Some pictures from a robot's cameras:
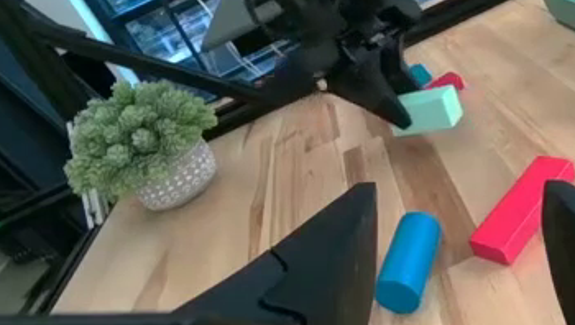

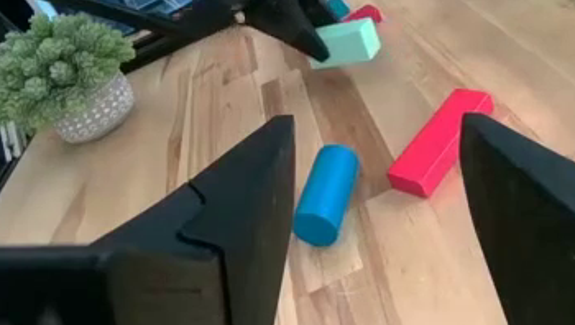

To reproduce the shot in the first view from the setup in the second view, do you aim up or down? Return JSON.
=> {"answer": "up"}
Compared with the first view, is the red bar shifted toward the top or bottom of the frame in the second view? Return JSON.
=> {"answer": "top"}
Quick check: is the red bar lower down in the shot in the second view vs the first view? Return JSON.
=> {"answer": "no"}
